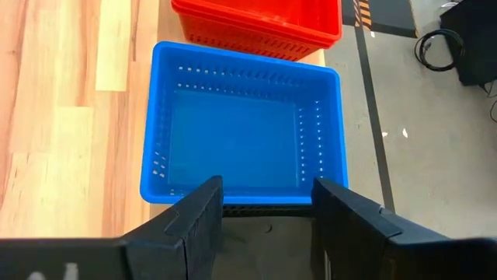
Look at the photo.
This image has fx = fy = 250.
what side of the red basket at (275, 28) is the gripper on, horizontally speaking, in this image?
left
Looking at the picture, is the blue basket at (283, 123) down or up from the red basket at (275, 28)? Just say which.
down
Name the horizontal side of the blue basket at (283, 123), as seen in the picture, where the gripper is.
left
After the gripper moves 3 inches in its pointing direction, are the fingertips short of the point level with the red basket at (275, 28)?
yes
